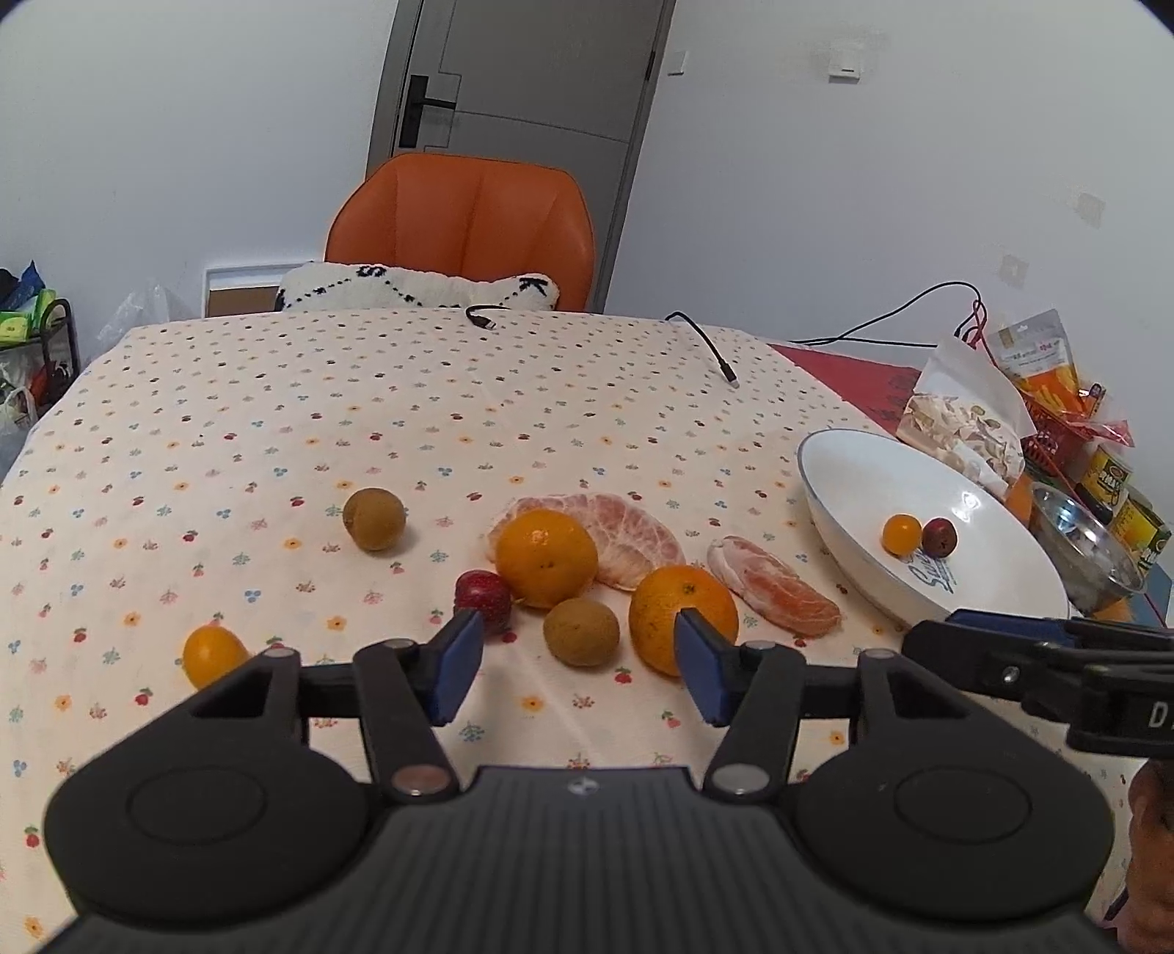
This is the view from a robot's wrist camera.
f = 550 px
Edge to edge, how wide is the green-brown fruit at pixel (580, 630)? about 28 millimeters
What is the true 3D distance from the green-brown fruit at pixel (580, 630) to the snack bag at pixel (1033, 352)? about 888 millimeters
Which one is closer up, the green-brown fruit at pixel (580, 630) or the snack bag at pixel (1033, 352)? the green-brown fruit
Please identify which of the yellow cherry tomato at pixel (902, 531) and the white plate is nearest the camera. the yellow cherry tomato
